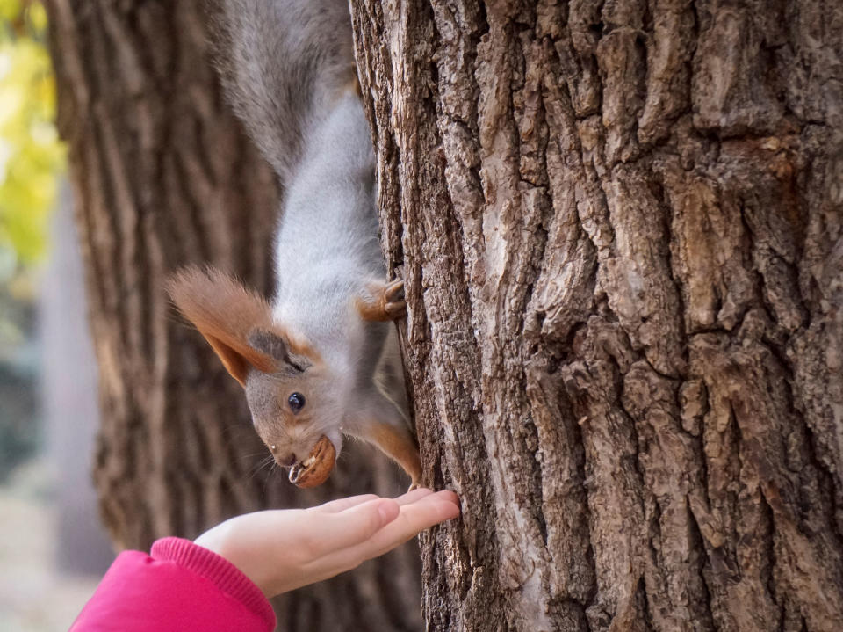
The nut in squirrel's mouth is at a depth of 0.608 meters.
